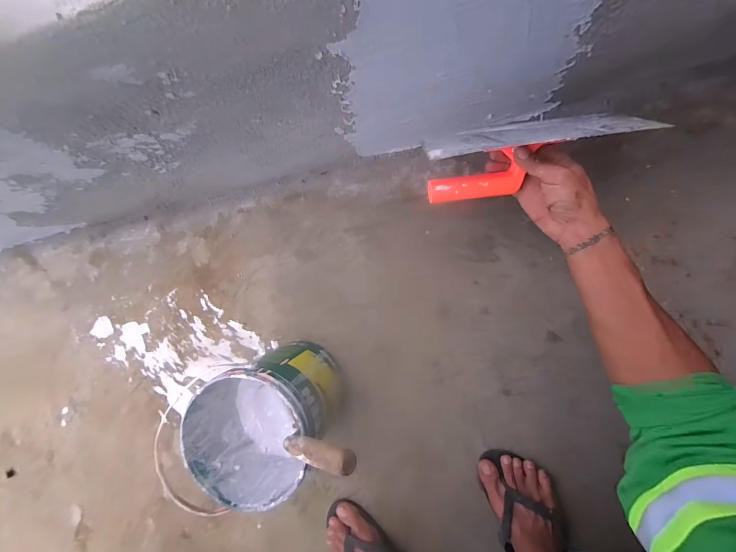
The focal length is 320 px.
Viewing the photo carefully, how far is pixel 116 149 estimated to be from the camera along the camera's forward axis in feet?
1.346

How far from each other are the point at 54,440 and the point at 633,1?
119.9 centimetres

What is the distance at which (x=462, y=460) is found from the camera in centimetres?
55.9

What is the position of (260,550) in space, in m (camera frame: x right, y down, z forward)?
(-0.207, 0.528, 0.620)

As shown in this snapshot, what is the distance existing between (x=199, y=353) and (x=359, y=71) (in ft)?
1.887

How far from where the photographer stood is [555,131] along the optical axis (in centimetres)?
36.5

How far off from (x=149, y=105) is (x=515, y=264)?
544 mm

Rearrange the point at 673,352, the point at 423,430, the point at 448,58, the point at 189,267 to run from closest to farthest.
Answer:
the point at 673,352 < the point at 448,58 < the point at 423,430 < the point at 189,267

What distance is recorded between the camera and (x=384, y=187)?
0.566 metres

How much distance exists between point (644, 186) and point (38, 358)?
1.210 meters

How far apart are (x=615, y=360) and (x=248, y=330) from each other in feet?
1.846

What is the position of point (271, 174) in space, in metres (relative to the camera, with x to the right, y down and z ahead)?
(-0.167, -0.176, 0.558)

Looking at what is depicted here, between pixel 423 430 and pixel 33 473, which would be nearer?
pixel 423 430

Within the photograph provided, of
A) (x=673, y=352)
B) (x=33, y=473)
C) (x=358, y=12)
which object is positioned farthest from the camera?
(x=33, y=473)

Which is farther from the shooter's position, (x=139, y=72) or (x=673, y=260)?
(x=673, y=260)

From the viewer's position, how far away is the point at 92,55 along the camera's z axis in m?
0.263

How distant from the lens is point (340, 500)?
0.583 meters

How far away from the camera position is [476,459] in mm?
561

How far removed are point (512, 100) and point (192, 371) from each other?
73.3 cm

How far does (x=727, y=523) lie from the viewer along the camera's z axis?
0.706 feet

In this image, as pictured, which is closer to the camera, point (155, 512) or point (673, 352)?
point (673, 352)

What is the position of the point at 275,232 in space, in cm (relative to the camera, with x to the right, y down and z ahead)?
(-17.3, -8.0, 60.0)

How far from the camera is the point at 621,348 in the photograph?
1.102 feet
